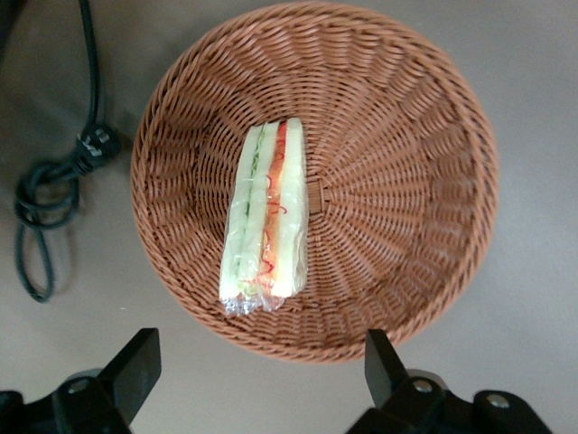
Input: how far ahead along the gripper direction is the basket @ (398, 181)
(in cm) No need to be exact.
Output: 16 cm
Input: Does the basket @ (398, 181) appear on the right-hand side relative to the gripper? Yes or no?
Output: yes
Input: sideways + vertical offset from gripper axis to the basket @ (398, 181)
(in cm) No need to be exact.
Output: right by 11 cm; up by 6 cm
